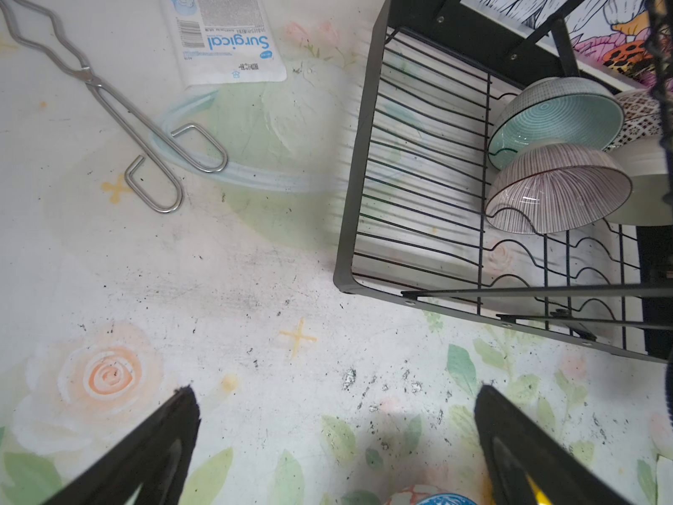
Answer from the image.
To move the pink bowl located at 563,184 closer to the middle of the picture, which way would it have to go, left or right?
left
If a curtain were drawn across the photo starting from the right edge, would the pink bowl located at 563,184 be hidden before the centre is?
yes
